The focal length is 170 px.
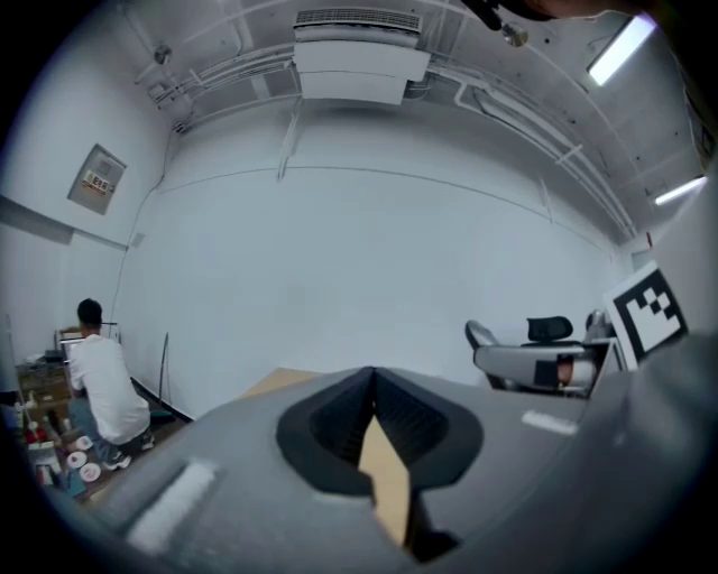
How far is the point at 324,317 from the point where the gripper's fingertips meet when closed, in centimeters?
85.2

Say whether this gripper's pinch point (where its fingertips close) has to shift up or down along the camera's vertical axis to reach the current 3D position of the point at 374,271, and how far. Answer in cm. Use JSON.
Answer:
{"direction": "up", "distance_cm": 12.7}

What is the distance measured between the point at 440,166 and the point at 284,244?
130.6 centimetres

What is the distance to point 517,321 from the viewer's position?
0.962 m

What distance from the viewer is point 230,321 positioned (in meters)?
0.885

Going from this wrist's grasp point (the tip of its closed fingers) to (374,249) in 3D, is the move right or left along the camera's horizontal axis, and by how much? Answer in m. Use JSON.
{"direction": "right", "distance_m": 0.046}

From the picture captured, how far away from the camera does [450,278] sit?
0.986 m

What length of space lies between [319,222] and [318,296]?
461 mm

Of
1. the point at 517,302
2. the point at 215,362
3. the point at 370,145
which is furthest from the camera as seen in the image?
the point at 370,145

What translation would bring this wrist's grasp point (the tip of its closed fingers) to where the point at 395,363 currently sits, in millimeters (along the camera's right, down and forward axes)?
(163, 395, 786)

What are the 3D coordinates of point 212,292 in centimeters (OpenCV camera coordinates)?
(-101.2, 5.0, 90.2)

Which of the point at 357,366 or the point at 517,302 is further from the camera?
the point at 517,302

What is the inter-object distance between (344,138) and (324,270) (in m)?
1.136

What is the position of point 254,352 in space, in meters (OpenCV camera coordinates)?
(-0.663, 0.408, 0.867)

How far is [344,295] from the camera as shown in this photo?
942 mm

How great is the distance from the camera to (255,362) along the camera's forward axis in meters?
0.859

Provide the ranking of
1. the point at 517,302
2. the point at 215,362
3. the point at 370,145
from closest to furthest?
the point at 215,362 < the point at 517,302 < the point at 370,145

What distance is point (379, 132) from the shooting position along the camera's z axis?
1155 mm

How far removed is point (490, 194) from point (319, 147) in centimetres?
144.3

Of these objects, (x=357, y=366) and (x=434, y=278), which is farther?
(x=434, y=278)

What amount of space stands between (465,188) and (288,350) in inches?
65.32

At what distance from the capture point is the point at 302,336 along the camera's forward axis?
89.6cm

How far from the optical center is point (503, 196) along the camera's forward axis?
3.662 ft

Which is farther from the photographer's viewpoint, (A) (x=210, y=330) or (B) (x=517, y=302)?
(B) (x=517, y=302)

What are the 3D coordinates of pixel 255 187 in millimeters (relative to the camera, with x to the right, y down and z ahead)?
(-810, -716, 1022)

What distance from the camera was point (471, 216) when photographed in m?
1.062

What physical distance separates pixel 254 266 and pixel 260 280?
4.33 inches
